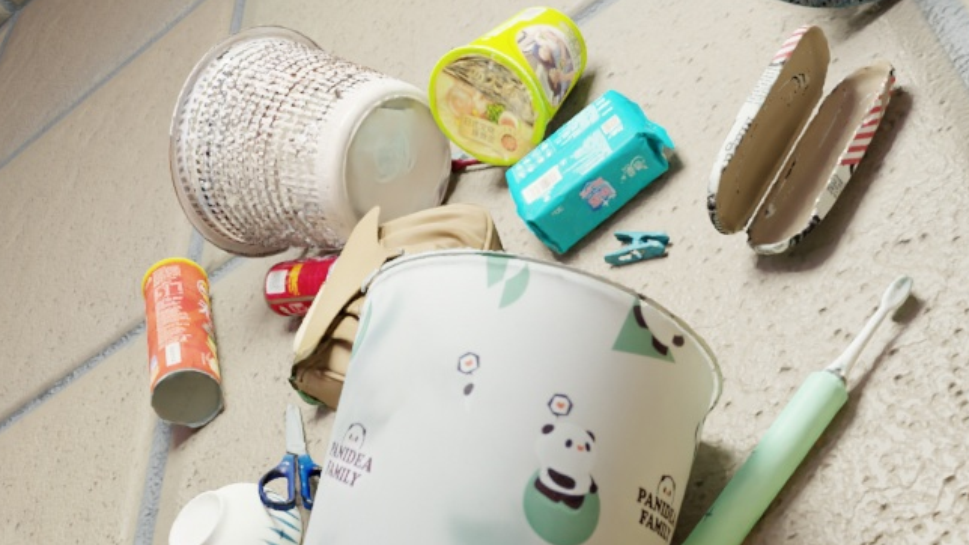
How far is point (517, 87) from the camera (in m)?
1.146
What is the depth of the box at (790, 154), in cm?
92.9
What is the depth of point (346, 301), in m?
1.035
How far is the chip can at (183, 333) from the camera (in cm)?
138.8
